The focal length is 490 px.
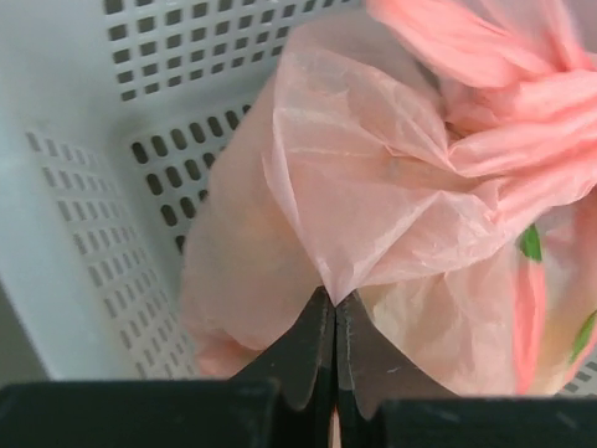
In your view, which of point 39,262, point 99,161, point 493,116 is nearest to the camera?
point 39,262

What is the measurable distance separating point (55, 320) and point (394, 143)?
0.365ft

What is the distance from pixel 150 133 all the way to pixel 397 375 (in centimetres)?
18.8

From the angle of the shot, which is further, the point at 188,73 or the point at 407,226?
the point at 188,73

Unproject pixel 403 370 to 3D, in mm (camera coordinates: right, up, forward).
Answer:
(19, -26, 87)

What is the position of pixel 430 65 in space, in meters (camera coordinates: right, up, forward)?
(0.045, 0.055, 0.167)

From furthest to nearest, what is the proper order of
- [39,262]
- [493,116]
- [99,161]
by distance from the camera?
1. [99,161]
2. [493,116]
3. [39,262]

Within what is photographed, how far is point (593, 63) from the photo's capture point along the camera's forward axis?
0.162 metres

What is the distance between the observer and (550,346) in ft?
0.585

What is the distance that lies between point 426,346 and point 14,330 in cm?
17.4

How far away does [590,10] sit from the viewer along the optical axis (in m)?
0.169

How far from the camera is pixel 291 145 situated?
0.508ft

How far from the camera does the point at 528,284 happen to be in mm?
170

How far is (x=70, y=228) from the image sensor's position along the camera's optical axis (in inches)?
5.47

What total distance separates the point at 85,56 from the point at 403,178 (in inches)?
4.83

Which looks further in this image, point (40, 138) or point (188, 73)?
point (188, 73)

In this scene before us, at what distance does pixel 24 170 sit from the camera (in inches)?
5.05

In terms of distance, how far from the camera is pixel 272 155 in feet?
0.498

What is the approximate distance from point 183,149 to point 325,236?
123mm

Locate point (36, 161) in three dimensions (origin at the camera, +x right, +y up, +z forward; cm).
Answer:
(-7.0, 1.7, 13.5)

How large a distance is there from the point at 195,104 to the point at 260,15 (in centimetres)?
5.6

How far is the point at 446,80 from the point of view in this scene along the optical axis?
0.170 m
